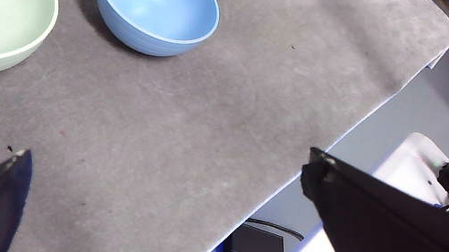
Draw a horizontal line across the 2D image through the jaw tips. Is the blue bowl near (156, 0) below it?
No.
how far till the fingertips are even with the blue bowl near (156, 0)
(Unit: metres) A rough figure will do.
Approx. 0.37 m.
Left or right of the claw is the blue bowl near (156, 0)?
That's left.
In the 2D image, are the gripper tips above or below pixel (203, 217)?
In the 2D image, the gripper tips are above pixel (203, 217).
